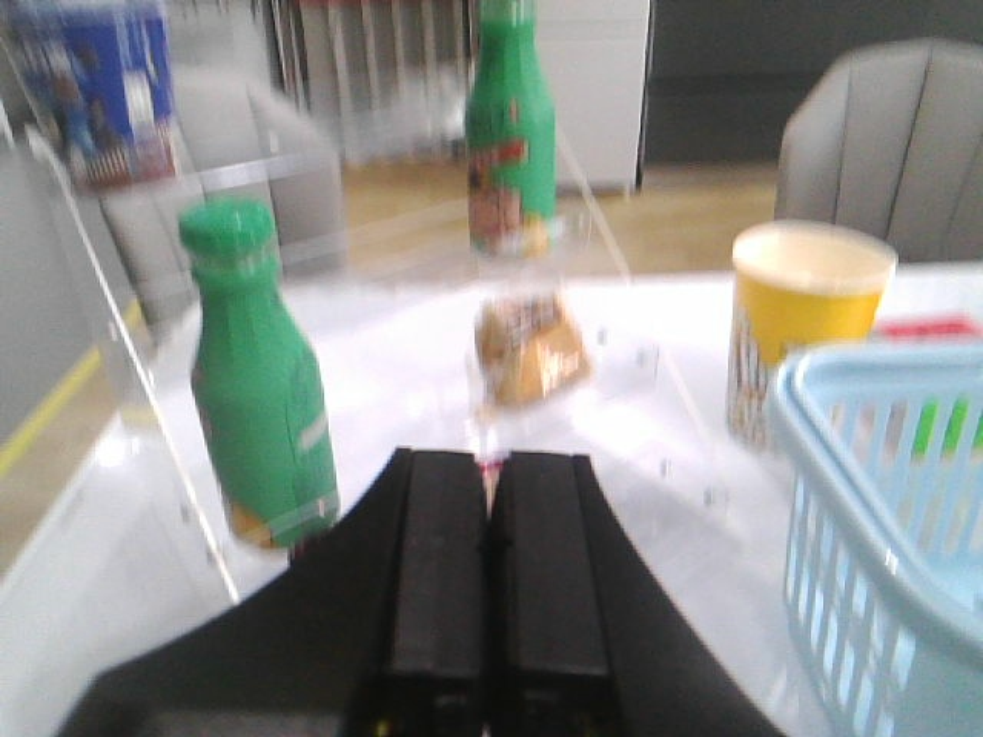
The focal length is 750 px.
<question>Please tell me the depth of the green bottle @ <257, 390> as seen from the camera. Answer in millimetres. Tell me briefly.</question>
<answer>It's roughly 382 mm from the lens.</answer>
<question>What's the end-to-end length of the green bottle @ <257, 390>? Answer in millimetres. Tell me briefly.</question>
<answer>My estimate is 191 mm.</answer>
<question>How wide must the gripper open to fit around the green bottle @ <257, 390>? Answer in millimetres. Tell me briefly.</question>
<answer>That'd be about 63 mm.</answer>
